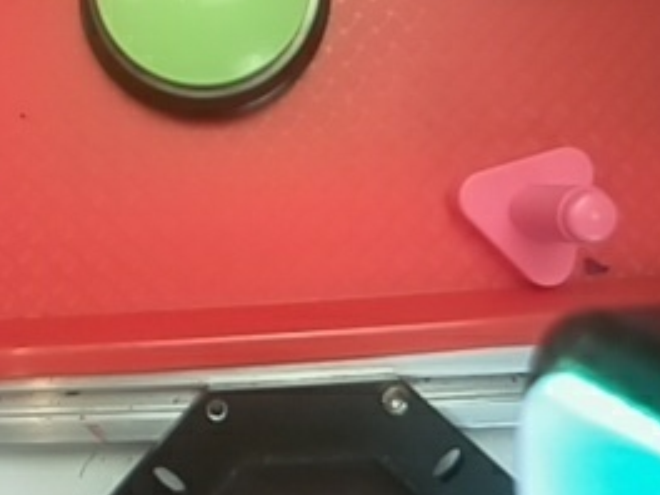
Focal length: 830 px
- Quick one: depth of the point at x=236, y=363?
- about 28.7 centimetres
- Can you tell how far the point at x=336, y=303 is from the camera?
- about 30.0 centimetres
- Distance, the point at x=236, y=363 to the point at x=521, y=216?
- about 11.0 centimetres
